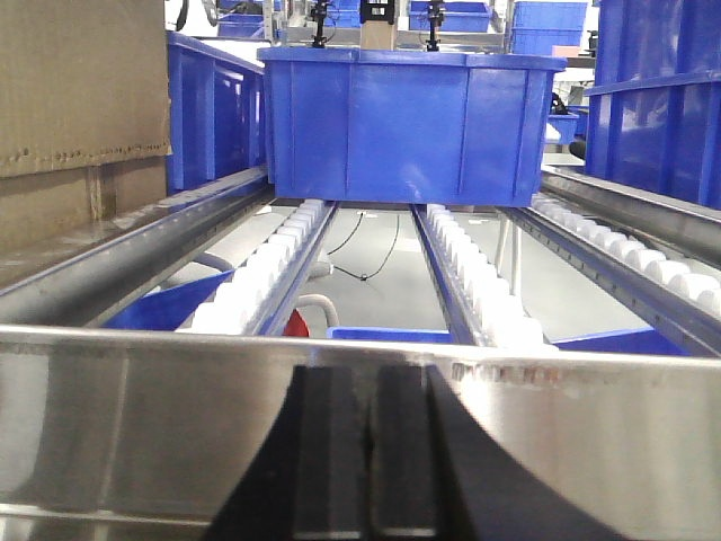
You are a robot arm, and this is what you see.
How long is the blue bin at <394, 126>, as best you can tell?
331 millimeters.
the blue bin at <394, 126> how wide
176 millimeters.
